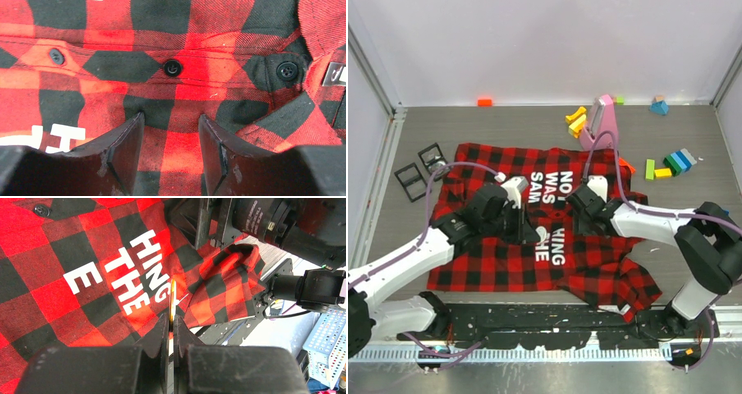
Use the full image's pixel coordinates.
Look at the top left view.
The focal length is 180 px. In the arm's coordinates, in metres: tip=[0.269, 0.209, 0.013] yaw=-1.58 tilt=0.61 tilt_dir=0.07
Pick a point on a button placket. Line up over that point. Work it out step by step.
Button placket: pixel (172, 67)
Going straight down, the gripper lands at: (170, 118)
Offset right in the picture ≈ 0.003 m
Offset up in the picture ≈ 0.043 m
Picture right, in the arm's axes = (cos(yaw), sin(yaw)) = (cos(-1.58), sin(-1.58)) = (-0.009, -1.000)
Picture up, in the arm's axes = (-sin(yaw), cos(yaw)) = (1.000, -0.009)
Move = offset right × picture right + offset up × picture up = 0.003 × (-0.009, -1.000) + 0.043 × (1.000, -0.009) = (0.043, -0.003) m
Target = tip + move = (0.269, 0.209) + (0.043, -0.003) = (0.312, 0.206) m
Length of the move = √(0.043² + (-0.003)²) = 0.043 m
Lined up before moving (within 0.02 m)? 0.043 ≥ 0.02, so no
